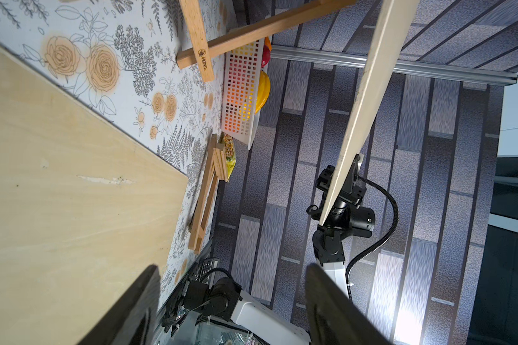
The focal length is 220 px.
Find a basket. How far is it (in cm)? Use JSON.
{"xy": [243, 63], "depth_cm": 59.2}
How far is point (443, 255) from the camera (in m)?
0.759
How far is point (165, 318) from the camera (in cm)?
48.3
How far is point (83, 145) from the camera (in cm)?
18.8
